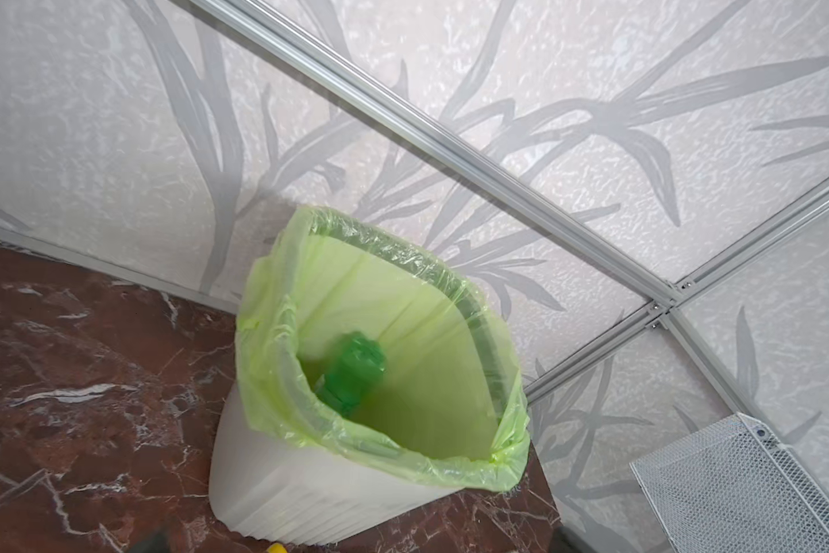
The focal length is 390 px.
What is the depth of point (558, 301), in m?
0.78
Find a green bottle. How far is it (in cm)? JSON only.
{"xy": [358, 365], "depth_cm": 47.2}
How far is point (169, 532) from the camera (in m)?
0.43
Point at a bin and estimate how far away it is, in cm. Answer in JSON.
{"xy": [312, 475], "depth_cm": 30.6}
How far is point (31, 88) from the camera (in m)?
0.43
